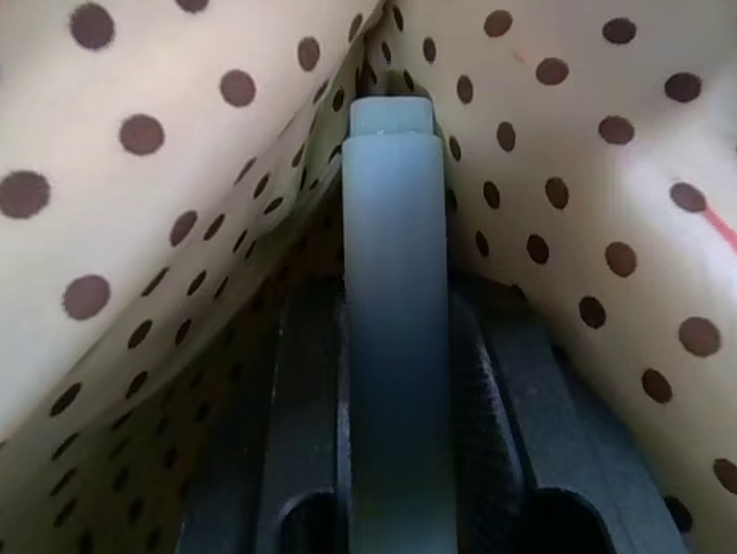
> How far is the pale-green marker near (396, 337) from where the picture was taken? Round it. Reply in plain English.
I'd estimate 3 inches.
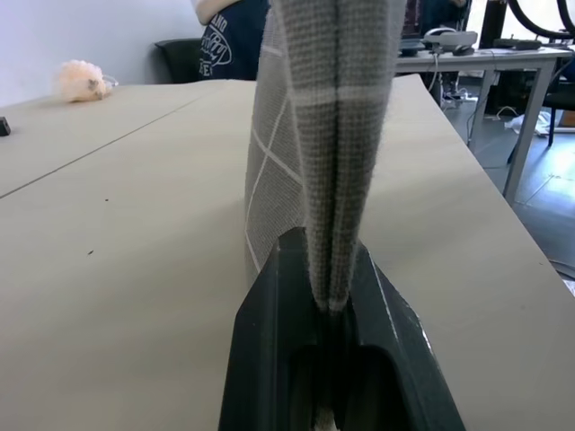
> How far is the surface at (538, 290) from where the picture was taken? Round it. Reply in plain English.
I'd estimate 7 inches.
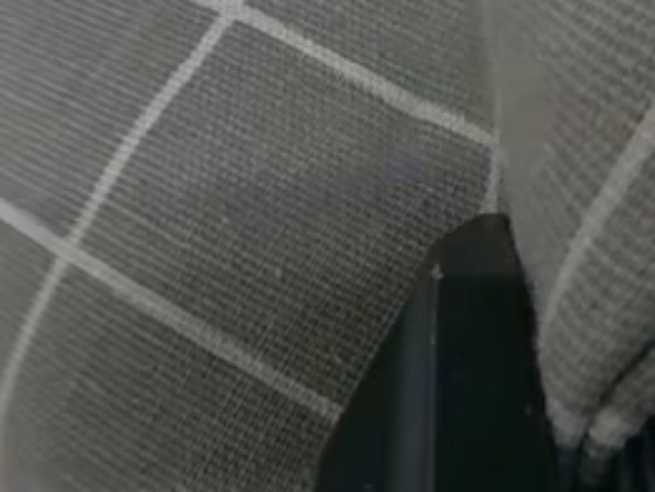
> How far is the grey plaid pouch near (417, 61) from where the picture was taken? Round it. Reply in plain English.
I'd estimate 4 inches.
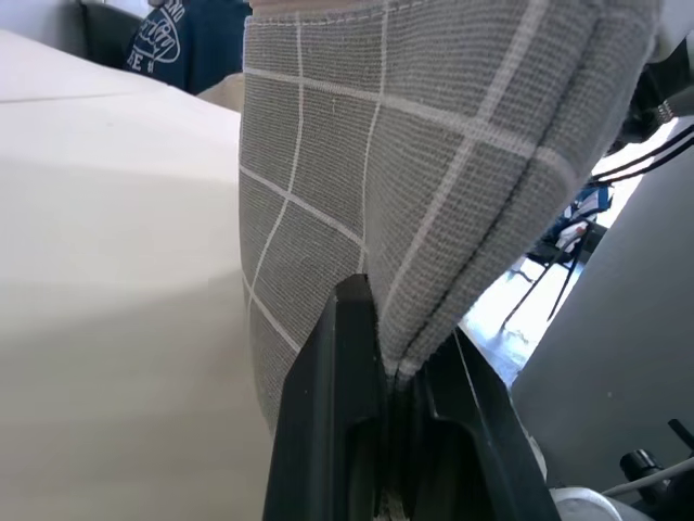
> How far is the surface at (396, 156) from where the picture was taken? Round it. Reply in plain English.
I'd estimate 3 inches.
